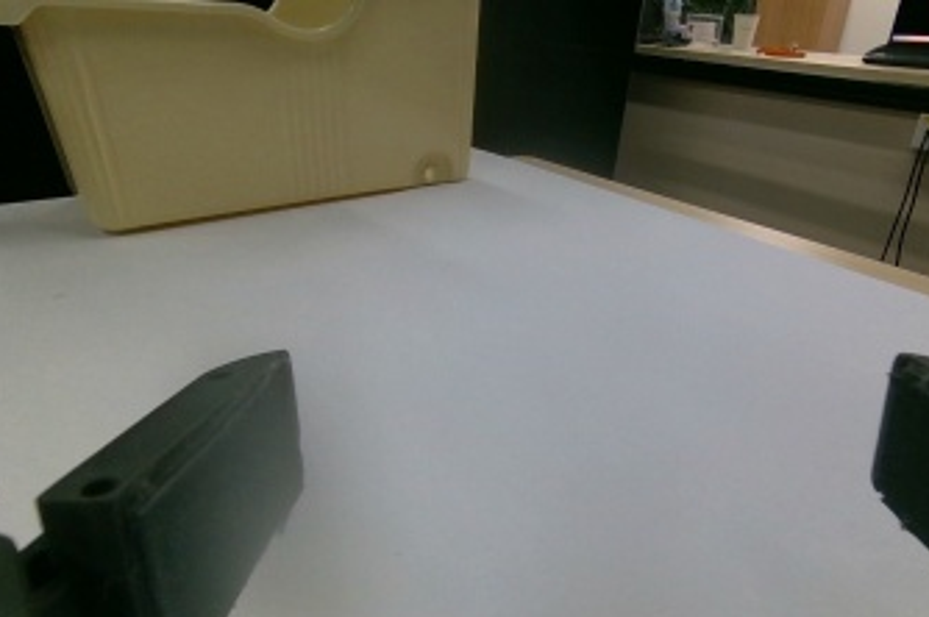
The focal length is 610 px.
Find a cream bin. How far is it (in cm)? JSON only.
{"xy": [248, 104], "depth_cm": 45.6}
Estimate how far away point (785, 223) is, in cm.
153.8
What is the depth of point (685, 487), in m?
0.24
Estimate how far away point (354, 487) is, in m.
0.23
